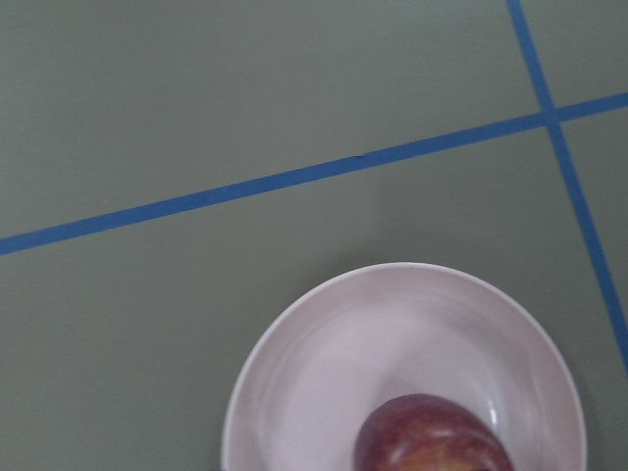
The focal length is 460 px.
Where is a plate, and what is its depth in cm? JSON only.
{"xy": [387, 331], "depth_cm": 28.6}
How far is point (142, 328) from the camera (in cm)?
28.6
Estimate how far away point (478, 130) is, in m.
0.311
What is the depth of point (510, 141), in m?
0.310
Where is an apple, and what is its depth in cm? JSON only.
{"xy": [417, 432], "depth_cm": 21.8}
